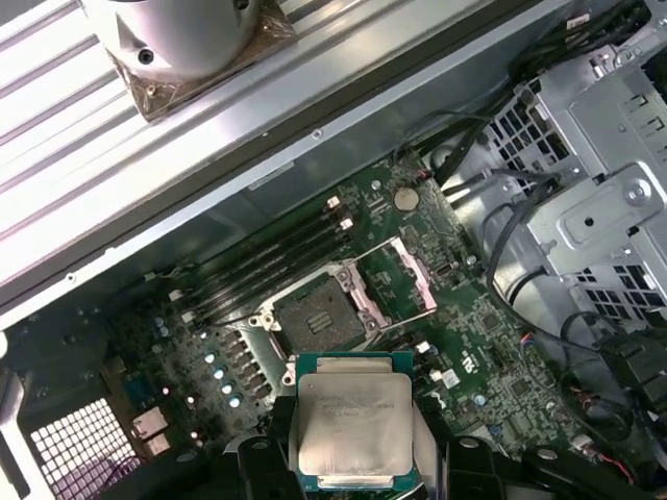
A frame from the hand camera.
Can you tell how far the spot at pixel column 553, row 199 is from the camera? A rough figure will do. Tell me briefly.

Roughly 26 centimetres.

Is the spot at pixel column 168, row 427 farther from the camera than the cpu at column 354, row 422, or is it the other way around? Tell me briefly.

The spot at pixel column 168, row 427, by depth.

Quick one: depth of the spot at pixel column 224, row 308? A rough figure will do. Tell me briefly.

Depth: 34 centimetres.

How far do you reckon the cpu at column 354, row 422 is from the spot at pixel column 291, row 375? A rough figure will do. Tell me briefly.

~19 centimetres

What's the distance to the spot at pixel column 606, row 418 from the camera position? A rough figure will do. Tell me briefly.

33 centimetres from the camera.

